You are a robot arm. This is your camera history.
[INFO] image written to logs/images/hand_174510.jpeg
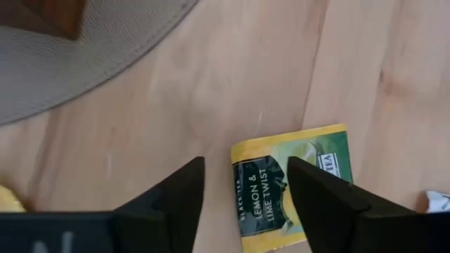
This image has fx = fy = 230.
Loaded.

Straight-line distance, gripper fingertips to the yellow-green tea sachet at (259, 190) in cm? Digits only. 2.9
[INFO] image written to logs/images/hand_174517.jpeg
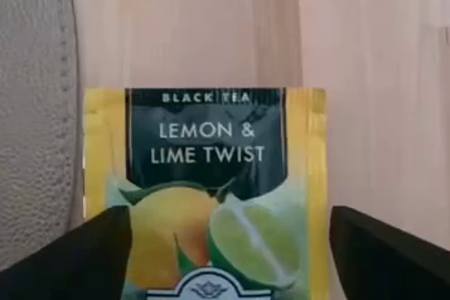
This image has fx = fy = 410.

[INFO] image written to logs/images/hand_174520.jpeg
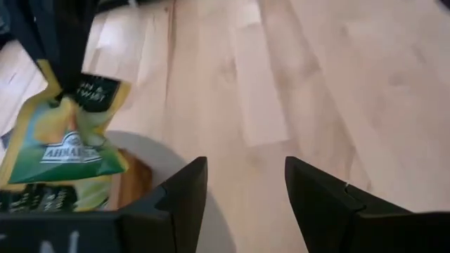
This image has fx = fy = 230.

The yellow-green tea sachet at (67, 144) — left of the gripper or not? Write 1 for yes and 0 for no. 1
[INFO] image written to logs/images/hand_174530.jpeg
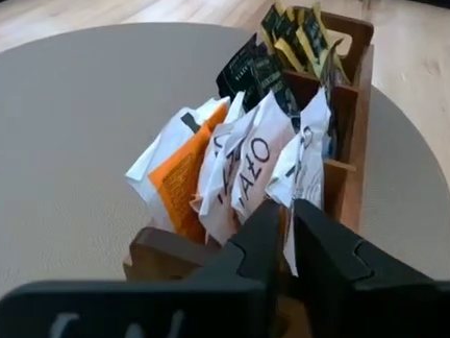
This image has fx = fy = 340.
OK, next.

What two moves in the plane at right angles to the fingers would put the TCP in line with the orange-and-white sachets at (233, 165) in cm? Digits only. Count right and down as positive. [-1.9, -1.1]
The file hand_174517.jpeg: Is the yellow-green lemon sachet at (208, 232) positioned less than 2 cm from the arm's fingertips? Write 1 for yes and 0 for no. 1
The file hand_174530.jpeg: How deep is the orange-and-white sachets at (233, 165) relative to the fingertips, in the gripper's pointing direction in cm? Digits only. 1.6
